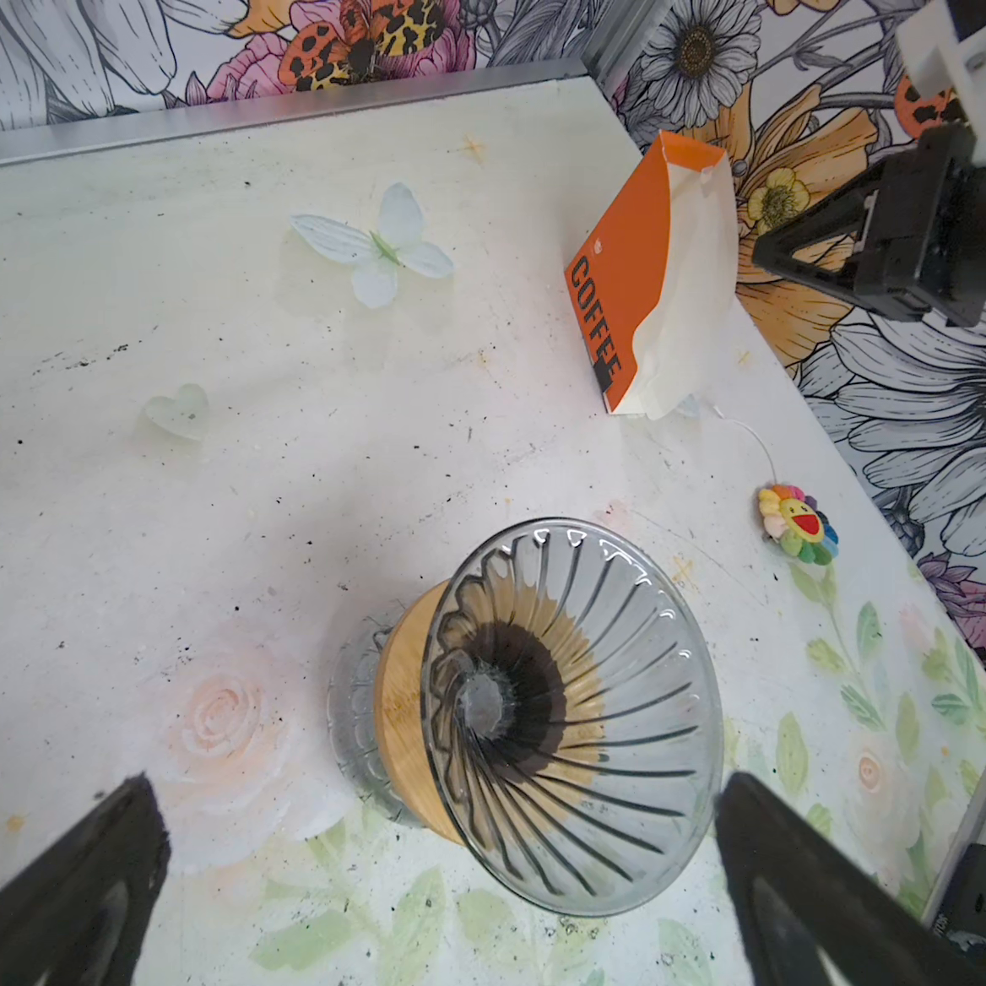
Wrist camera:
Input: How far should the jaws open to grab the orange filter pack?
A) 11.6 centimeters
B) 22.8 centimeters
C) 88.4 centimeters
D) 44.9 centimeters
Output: A)
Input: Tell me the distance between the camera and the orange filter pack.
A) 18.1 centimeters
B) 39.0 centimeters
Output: B)
